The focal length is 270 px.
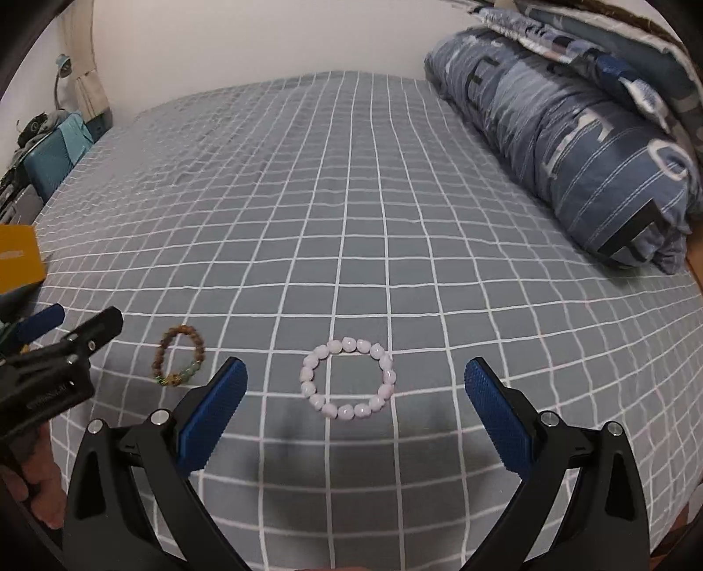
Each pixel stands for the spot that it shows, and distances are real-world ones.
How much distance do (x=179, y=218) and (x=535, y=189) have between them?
1.994ft

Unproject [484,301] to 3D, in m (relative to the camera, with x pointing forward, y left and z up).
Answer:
(0.247, -0.124, -0.015)

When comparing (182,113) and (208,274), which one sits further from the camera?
(182,113)

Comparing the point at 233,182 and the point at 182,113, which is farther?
the point at 182,113

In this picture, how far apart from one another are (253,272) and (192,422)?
0.224 metres

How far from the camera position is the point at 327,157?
453mm

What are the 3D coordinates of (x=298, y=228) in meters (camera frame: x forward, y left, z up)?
(0.321, 0.074, 0.071)

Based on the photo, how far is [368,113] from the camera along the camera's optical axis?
1.939ft

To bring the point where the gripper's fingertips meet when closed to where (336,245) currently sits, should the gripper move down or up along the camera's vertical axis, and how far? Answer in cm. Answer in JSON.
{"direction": "up", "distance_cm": 8.2}

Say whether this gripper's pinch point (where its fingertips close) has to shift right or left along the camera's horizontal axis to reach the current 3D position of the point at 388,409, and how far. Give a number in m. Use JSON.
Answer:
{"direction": "right", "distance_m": 0.021}

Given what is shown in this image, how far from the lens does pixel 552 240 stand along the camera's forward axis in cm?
32.8

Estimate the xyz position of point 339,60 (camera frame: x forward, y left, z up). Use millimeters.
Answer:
(704, 68, 792)

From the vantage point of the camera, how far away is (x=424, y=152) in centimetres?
47.8

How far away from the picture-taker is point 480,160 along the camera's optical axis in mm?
485

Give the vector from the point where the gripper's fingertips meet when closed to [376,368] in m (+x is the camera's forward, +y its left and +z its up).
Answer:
(0.077, -0.013, -0.029)

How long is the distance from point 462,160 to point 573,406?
46.9 centimetres

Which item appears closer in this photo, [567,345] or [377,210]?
[567,345]

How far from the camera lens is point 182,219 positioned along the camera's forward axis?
0.335 m

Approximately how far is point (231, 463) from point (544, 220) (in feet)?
1.688

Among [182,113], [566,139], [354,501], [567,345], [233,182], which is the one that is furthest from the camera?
[182,113]

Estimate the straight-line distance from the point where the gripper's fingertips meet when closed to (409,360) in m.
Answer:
0.094

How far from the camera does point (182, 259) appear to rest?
281mm

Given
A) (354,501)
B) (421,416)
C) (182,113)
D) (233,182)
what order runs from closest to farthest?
(354,501) < (421,416) < (233,182) < (182,113)

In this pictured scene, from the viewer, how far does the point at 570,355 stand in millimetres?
198

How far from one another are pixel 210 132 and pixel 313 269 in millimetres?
606

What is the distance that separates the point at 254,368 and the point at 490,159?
584mm

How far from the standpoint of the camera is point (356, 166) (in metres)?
0.432
